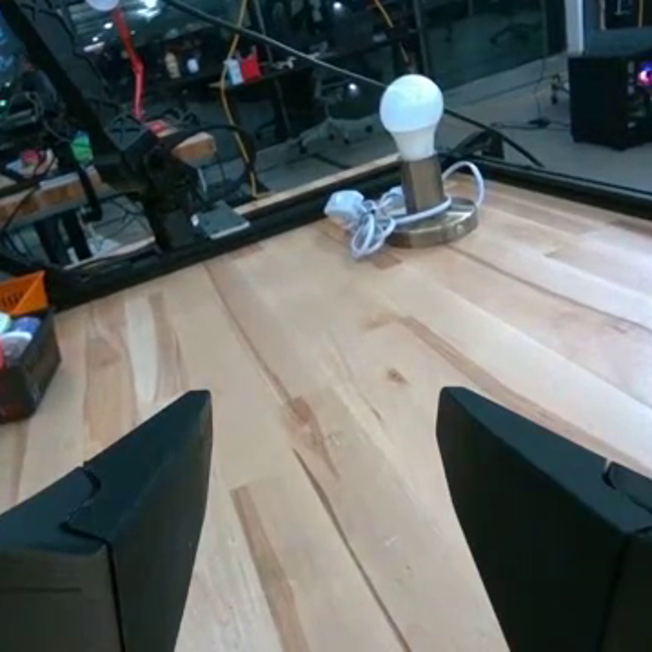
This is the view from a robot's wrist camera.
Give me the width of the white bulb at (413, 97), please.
Roughly 5.6 centimeters.
